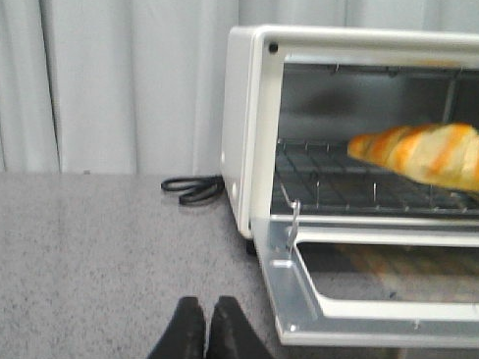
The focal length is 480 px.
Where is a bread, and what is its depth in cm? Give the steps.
Position in the image: (448, 155)
Opposite edges: (433, 183), (441, 125)
Size in pixels = √((441 − 433)² + (183 − 125)²) = 59 px
Actual size ≈ 5.3 cm
Depth = focal length × actual size ÷ size in pixels = 480 × 5.3 ÷ 59 = 43.1 cm
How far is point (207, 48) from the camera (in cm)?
62.5
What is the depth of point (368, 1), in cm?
63.2
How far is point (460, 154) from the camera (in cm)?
40.8
